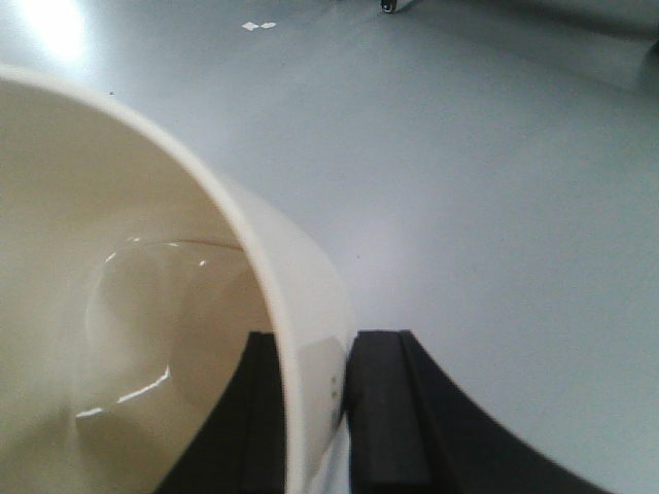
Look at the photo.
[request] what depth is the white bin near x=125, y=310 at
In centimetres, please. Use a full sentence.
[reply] The distance from the camera to the white bin near x=125, y=310 is 16.8 centimetres.
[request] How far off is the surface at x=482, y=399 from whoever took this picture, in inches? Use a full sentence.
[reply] The camera is separated from the surface at x=482, y=399 by 41.0 inches.
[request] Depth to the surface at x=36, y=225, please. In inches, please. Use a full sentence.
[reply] The range from the camera to the surface at x=36, y=225 is 5.8 inches.
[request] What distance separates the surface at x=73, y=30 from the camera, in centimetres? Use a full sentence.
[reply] Along the camera's viewing axis, the surface at x=73, y=30 is 220.6 centimetres out.
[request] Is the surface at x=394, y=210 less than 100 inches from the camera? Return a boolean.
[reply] True
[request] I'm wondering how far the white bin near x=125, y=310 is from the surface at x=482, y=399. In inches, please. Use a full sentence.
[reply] Measured point to point, the surface at x=482, y=399 and the white bin near x=125, y=310 are 39.4 inches apart.
